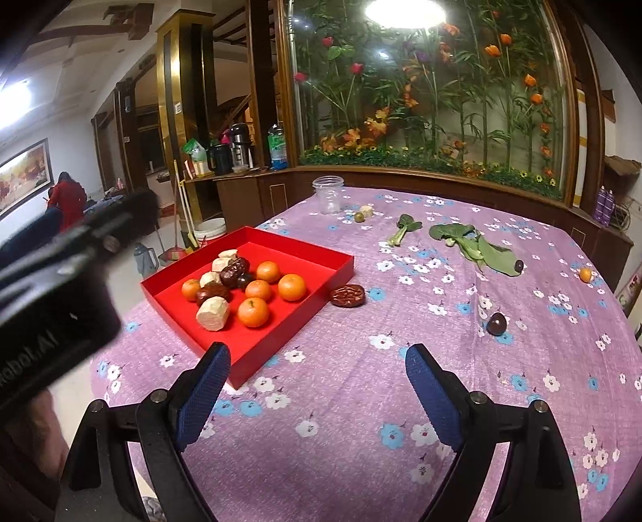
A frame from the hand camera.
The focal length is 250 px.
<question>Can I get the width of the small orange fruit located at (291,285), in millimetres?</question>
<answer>~35 mm</answer>
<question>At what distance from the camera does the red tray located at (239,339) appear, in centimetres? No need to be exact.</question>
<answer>~27 cm</answer>
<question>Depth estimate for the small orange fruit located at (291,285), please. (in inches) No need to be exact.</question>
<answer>~12 in</answer>
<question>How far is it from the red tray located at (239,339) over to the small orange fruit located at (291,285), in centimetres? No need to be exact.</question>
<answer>~9 cm</answer>
